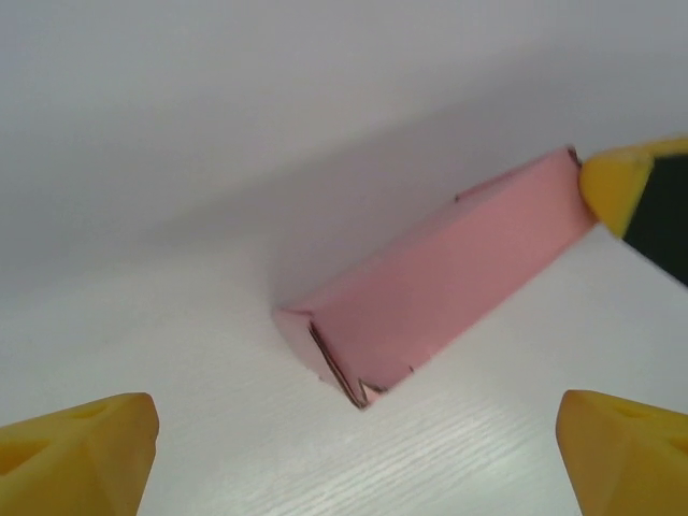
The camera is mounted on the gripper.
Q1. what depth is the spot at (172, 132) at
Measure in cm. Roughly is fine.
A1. Around 25 cm.

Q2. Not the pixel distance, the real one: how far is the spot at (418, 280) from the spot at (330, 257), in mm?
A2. Around 110 mm.

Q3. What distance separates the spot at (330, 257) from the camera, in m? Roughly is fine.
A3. Around 0.26 m.

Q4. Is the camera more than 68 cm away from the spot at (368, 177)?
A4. No.

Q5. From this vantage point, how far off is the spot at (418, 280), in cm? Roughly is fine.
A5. Around 16 cm.

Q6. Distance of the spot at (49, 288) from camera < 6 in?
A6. No.

